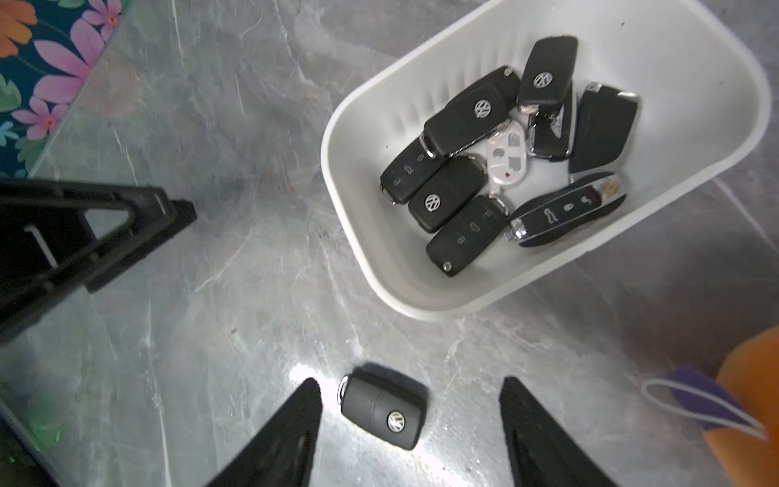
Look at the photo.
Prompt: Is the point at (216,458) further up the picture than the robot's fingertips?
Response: No

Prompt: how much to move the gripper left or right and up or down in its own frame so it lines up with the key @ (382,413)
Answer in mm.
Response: Left by 14mm, then down by 107mm

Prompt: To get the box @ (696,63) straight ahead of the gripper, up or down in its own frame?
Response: Up

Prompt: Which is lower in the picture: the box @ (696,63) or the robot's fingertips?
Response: The robot's fingertips

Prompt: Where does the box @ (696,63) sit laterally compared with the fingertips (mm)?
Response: Right by 180mm

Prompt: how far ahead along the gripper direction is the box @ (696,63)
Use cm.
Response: 13.2cm

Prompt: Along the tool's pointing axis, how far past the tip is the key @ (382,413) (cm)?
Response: 6.1cm

